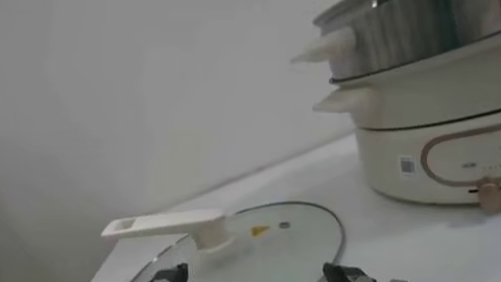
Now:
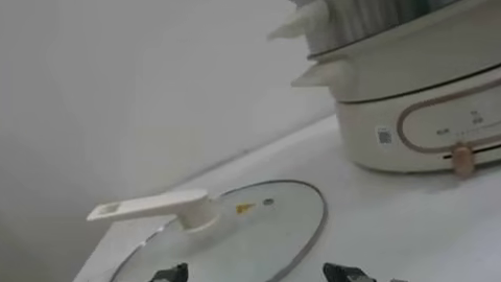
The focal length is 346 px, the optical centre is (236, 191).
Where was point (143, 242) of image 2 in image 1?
[154, 258]
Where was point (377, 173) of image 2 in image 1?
[397, 202]
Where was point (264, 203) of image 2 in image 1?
[280, 226]
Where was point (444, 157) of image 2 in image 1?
[469, 191]
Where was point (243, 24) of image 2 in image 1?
[263, 43]
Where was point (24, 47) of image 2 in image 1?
[47, 58]
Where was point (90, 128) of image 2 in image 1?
[106, 140]
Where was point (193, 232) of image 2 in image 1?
[207, 252]
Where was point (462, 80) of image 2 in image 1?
[492, 115]
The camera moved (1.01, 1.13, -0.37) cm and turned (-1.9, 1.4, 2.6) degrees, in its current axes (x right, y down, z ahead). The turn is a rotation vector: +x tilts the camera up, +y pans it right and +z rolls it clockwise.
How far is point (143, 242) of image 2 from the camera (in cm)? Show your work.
Same point in image 1: (154, 258)
Lens distortion: small
Without the rotation = (154, 258) rotated by (1.9, -1.4, -2.6) degrees = (148, 250)
Shift in y = 250 - 242 = 8 px, too small to triangulate
Estimated depth: about 53.4 cm
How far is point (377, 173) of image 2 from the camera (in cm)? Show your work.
Same point in image 1: (397, 202)
Lens distortion: small
Without the rotation = (397, 202) rotated by (1.9, -1.4, -2.6) degrees = (387, 183)
Shift in x = 387 - 377 = 10 px
Pixels from centre = 387 - 236 = 151 px
Depth = (focal length * move right - pixels from centre * move ahead) / shift = (346 * 1.01 - 151 * (-0.37)) / 10 = (349.46 - (-55.87)) / 10 = 405.33 / 10 = 40.5 cm
